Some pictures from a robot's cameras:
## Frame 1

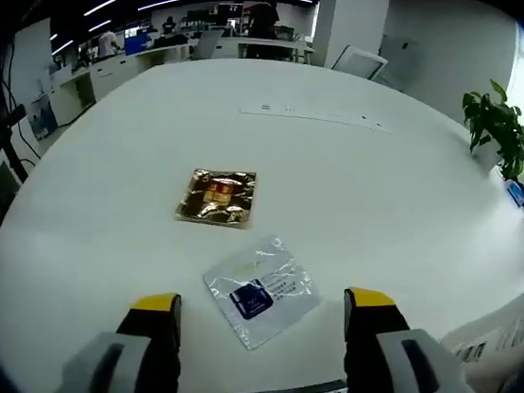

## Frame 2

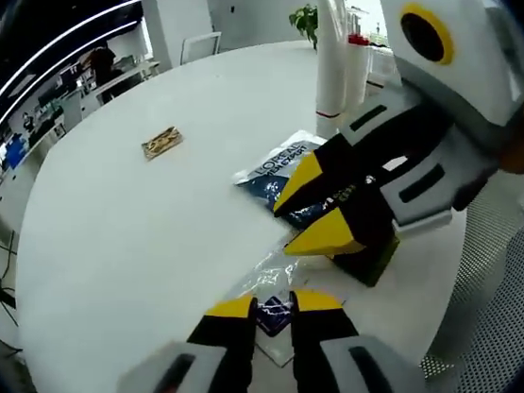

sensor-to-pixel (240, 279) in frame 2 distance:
13 cm
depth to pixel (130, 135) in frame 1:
25 cm
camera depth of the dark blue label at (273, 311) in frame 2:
12 cm
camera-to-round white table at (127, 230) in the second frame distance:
17 cm
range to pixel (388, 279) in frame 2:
12 cm
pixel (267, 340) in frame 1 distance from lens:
10 cm
